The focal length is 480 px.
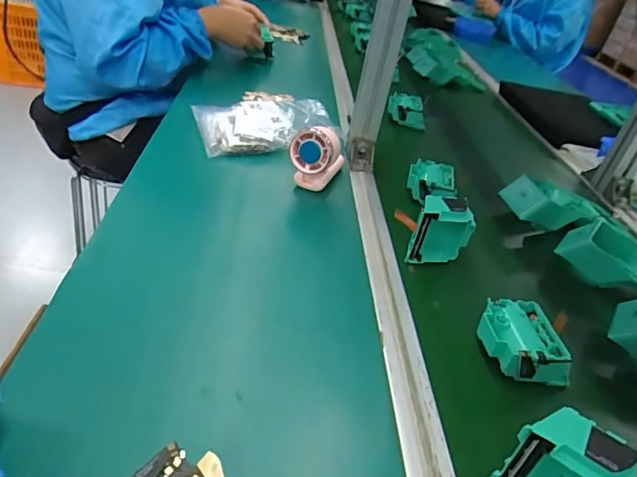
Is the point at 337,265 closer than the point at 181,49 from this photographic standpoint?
Yes

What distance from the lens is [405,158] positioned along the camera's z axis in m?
0.96

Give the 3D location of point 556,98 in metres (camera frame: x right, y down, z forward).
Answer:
(0.638, -0.377, 1.287)

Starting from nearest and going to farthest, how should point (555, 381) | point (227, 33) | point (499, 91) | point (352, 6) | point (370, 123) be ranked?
1. point (555, 381)
2. point (370, 123)
3. point (227, 33)
4. point (499, 91)
5. point (352, 6)

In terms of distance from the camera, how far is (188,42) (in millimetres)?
923

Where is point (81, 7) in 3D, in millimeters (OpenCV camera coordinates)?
(-417, -407, 845)

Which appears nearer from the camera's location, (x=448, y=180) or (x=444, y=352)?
(x=444, y=352)

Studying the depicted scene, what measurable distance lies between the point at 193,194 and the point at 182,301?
172 millimetres

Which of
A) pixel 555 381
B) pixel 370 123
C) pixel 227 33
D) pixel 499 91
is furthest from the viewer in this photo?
pixel 499 91

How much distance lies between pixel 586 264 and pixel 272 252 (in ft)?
1.29

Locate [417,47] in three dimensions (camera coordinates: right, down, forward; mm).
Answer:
(288, -554, 1392)

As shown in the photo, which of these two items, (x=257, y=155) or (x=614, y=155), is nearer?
(x=257, y=155)

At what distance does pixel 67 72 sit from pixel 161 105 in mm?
183

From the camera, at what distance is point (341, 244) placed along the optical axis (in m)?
0.58

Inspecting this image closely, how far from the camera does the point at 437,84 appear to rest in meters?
1.25

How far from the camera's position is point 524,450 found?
330 mm

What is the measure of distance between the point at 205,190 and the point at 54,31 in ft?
1.69

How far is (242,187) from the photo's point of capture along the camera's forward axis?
693mm

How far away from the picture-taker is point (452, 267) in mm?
587

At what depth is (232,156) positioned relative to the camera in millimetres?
713

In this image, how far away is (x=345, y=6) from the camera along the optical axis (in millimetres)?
1898

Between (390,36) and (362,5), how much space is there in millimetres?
1415

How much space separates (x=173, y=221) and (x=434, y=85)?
87.0 cm
